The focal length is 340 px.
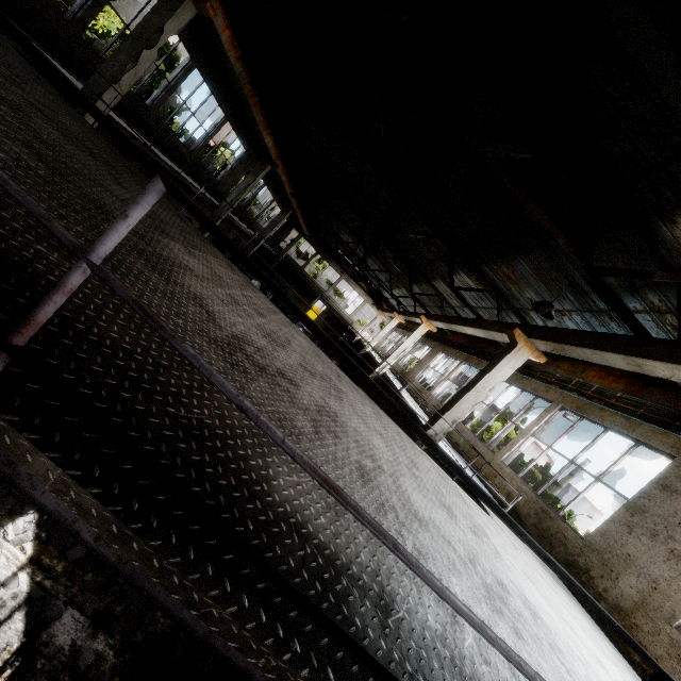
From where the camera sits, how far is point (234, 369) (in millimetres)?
2131

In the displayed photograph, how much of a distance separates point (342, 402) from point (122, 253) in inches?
99.7

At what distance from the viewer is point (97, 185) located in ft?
9.64

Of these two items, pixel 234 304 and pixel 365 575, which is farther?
pixel 234 304

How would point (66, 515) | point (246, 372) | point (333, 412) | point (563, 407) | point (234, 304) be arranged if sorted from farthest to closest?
point (563, 407)
point (234, 304)
point (333, 412)
point (246, 372)
point (66, 515)

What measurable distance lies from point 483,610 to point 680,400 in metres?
9.13

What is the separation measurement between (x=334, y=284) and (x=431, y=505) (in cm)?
3854

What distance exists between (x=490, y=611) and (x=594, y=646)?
3584 millimetres

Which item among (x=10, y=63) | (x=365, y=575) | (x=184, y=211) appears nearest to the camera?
(x=365, y=575)

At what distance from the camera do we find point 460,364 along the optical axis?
19141 millimetres

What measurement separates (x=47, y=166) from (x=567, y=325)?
41.2 ft

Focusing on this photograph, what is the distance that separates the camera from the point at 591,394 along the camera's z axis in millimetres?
10125

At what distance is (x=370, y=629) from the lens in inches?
48.4

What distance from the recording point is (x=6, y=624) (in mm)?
3568

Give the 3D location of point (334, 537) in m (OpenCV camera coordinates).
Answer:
(-0.03, 0.88, 1.52)

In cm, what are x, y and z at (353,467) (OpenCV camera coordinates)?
(10, 92, 245)

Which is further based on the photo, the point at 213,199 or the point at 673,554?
the point at 213,199

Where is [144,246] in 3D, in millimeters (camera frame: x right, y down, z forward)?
(-1525, -731, 2645)

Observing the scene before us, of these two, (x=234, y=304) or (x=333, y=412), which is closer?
(x=333, y=412)

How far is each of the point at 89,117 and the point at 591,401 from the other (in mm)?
15592

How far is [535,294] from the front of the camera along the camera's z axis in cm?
1097

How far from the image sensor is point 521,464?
3291 centimetres

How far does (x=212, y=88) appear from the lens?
1527 cm
